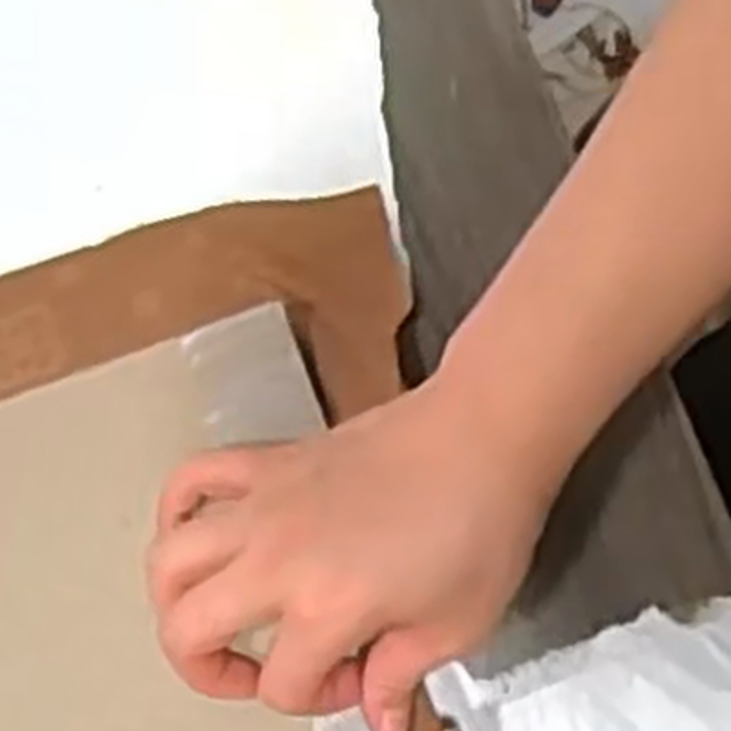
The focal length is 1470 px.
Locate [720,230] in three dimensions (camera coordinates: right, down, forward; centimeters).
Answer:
(10.1, -3.9, 43.3)

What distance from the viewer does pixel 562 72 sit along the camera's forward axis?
1518 mm

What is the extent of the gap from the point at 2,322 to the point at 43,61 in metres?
0.122

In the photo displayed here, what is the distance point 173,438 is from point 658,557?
0.197m

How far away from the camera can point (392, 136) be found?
629mm

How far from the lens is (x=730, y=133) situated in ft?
1.369

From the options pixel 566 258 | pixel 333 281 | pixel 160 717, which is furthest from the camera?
pixel 333 281

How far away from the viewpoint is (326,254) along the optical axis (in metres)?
0.618

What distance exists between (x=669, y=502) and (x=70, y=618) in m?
0.237

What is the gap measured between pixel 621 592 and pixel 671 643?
27 mm

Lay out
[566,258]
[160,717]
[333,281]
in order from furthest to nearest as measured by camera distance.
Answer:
[333,281] > [160,717] > [566,258]

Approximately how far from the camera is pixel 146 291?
609 mm

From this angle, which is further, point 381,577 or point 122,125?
point 122,125

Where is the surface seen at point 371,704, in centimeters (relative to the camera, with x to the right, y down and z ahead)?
(0.2, 11.9, 51.6)

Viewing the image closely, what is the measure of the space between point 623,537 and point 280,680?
169 millimetres

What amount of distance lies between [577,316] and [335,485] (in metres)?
0.095

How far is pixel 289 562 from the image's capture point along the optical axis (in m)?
0.473

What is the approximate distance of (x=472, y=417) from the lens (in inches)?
18.44

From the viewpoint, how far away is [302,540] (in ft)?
1.558

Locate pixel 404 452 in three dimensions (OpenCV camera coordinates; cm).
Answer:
(1.2, 2.8, 47.2)

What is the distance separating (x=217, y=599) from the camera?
1.572ft

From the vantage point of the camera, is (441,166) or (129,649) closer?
(129,649)

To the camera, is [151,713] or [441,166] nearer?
[151,713]
